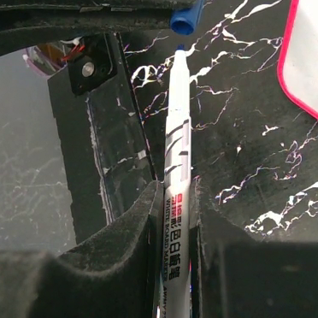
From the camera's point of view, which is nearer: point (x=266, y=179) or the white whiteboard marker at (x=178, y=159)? the white whiteboard marker at (x=178, y=159)
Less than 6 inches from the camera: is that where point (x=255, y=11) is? no
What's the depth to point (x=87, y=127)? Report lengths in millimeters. approx. 474 millimeters
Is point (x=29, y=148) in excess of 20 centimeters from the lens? yes
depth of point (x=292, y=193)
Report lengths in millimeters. approx. 318 millimeters
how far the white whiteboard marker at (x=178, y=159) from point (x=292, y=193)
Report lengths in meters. approx. 0.211 meters
